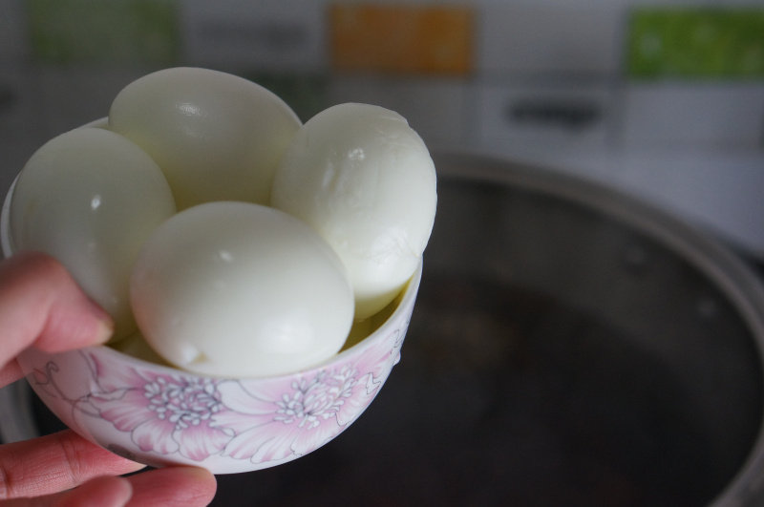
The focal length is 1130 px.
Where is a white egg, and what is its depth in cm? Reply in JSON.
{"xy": [240, 291], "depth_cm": 26.9}
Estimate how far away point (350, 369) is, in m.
0.28
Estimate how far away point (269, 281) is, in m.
0.27
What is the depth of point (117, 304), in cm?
27.6
